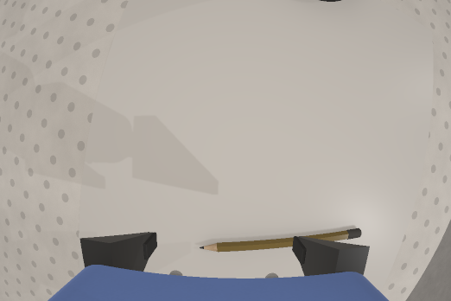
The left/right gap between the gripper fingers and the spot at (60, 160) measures 0.160 m to the left.
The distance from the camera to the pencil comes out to 0.191 m.
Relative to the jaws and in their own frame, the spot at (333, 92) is 0.094 m to the right, 0.107 m up and 0.054 m forward.
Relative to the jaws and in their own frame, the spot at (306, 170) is 0.068 m to the right, 0.039 m up and 0.055 m forward.
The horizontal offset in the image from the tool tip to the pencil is 0.045 m to the right.
